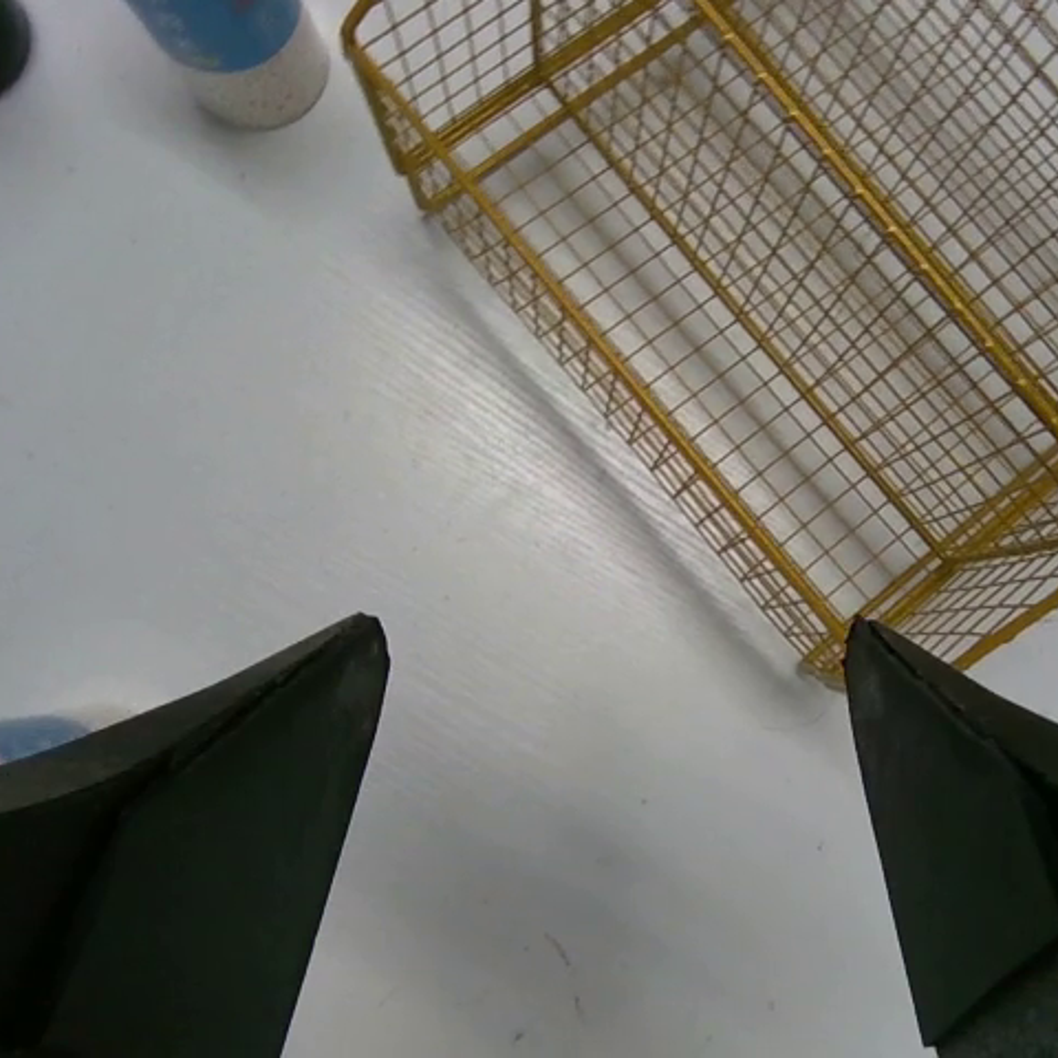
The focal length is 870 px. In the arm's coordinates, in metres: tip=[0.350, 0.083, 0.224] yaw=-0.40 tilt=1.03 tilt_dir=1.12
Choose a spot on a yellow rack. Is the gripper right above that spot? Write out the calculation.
Yellow rack: at (682, 186)
Where the gripper would land: (594, 651)
Error right in the image ≈ 0.034 m
Error up in the image ≈ 0.199 m
Image right, in the arm's axes = (cos(yaw), sin(yaw)) = (cos(-0.40), sin(-0.40)) = (0.921, -0.389)
Image up, in the arm's axes = (-sin(yaw), cos(yaw)) = (0.389, 0.921)
Move = error right · image right + error up · image up = 0.034 · (0.921, -0.389) + 0.199 · (0.389, 0.921) = (0.109, 0.170) m
Target = tip + move = (0.350, 0.083) + (0.109, 0.170) = (0.459, 0.253) m
Length of the move = √(0.109² + 0.170²) = 0.202 m
Lined up (within 0.02 m)? 0.202 ≥ 0.02, so no
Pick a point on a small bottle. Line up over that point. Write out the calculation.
Small bottle: at (250, 56)
Where the gripper would land: (594, 651)
Error right in the image ≈ -0.137 m
Error up in the image ≈ 0.223 m
Image right, in the arm's axes = (cos(yaw), sin(yaw)) = (cos(-0.40), sin(-0.40)) = (0.921, -0.389)
Image up, in the arm's axes = (-sin(yaw), cos(yaw)) = (0.389, 0.921)
Move = error right · image right + error up · image up = -0.137 · (0.921, -0.389) + 0.223 · (0.389, 0.921) = (-0.039, 0.259) m
Target = tip + move = (0.350, 0.083) + (-0.039, 0.259) = (0.311, 0.342) m
Length of the move = √((-0.039)² + 0.259²) = 0.262 m
Lined up already (within 0.02 m)? 0.262 ≥ 0.02, so no
